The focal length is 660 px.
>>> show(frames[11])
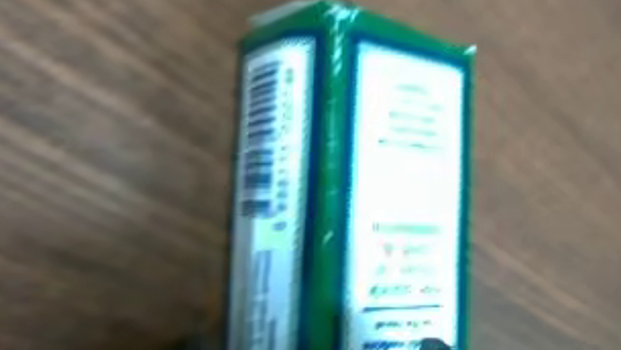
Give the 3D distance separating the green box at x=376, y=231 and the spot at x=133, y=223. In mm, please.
37 mm

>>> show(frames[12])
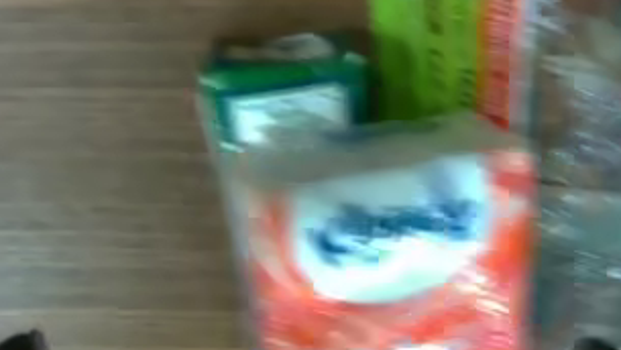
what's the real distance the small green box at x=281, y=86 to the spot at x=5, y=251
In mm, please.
95 mm

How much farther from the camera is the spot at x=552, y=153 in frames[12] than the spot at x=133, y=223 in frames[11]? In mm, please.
32 mm

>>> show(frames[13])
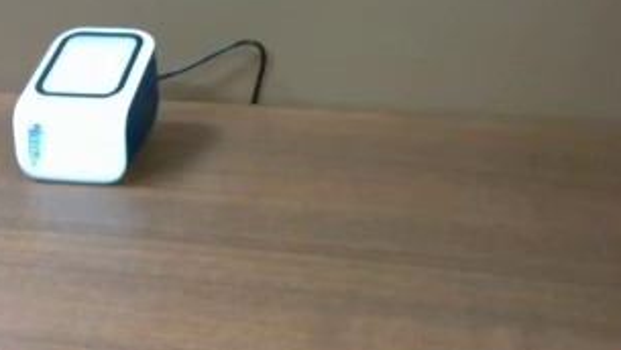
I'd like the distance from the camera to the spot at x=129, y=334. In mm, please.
370 mm

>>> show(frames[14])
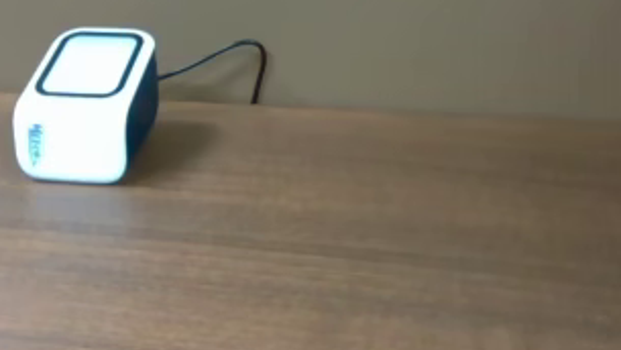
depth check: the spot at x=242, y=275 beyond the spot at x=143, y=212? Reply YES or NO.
NO

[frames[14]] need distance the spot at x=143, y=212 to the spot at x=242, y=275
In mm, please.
106 mm

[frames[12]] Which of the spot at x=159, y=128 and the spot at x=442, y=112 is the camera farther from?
the spot at x=159, y=128

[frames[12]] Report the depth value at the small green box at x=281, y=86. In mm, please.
130 mm

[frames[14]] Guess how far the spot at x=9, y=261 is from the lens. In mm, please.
426 mm

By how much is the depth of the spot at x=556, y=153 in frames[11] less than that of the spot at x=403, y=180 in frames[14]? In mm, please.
337 mm

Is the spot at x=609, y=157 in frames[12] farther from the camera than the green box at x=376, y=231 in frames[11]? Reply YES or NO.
YES

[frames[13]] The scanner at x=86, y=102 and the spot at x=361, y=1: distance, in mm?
257 mm

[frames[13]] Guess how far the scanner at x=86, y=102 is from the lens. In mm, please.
496 mm

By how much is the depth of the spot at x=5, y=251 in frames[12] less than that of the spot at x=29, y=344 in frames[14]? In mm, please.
188 mm

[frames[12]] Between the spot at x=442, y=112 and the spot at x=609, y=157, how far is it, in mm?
34 mm

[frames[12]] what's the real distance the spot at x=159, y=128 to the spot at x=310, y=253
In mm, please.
66 mm

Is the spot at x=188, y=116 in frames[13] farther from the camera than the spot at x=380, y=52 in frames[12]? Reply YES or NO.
YES

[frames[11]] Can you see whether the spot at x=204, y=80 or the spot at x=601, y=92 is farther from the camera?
the spot at x=601, y=92

